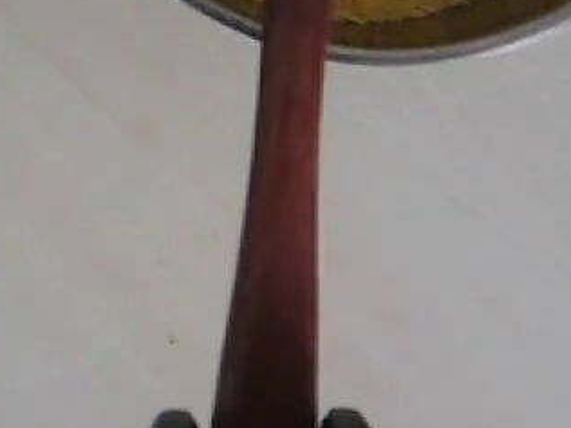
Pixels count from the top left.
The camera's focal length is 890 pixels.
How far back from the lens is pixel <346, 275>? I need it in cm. About 24.5 centimeters.
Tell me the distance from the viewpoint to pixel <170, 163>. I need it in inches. About 9.3 inches.
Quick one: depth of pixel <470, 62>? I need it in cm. About 22.9 centimeters.
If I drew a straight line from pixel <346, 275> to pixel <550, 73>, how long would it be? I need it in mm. About 74 millimeters.
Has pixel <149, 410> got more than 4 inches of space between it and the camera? Yes.
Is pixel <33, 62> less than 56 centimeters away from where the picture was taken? Yes.
